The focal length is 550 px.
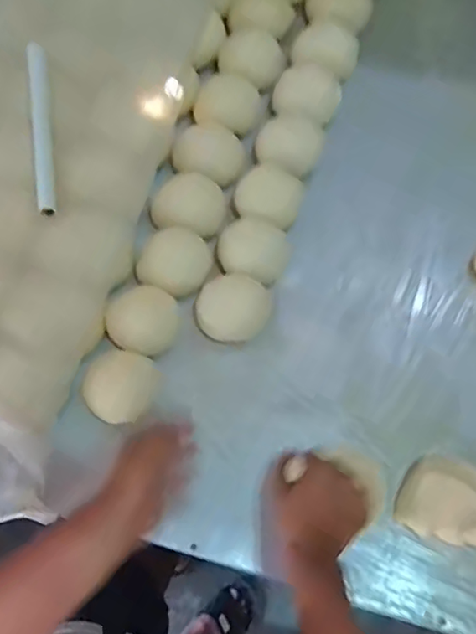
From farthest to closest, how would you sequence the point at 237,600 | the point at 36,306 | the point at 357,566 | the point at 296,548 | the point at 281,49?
the point at 237,600 → the point at 281,49 → the point at 36,306 → the point at 357,566 → the point at 296,548

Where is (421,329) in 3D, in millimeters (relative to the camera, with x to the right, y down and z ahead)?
(228, 18, 706)

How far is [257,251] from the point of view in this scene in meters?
0.708

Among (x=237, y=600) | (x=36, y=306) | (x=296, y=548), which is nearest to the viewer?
(x=296, y=548)

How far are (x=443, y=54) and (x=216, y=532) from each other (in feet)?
2.410

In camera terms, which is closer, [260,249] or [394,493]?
[394,493]

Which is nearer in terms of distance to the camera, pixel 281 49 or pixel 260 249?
pixel 260 249

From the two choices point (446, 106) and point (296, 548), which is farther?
point (446, 106)

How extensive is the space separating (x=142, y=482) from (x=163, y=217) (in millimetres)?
385

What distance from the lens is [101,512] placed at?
0.424 m

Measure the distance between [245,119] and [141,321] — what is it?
0.329m

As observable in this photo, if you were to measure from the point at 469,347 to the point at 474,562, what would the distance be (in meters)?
0.252

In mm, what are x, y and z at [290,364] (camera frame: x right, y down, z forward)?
(63, 60, 676)

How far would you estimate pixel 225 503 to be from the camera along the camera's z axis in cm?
62.0

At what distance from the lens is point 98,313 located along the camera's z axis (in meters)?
0.674

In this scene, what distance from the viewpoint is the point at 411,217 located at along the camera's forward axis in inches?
30.17

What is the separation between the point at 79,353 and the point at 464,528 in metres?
0.475

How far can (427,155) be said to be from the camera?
31.24 inches

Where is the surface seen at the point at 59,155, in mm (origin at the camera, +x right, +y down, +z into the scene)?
(-221, -196, 692)

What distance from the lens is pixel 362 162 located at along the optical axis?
2.594 feet

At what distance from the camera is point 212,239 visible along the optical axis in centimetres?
74.5

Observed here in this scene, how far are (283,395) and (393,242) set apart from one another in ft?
0.860

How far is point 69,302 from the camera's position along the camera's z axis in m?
0.668
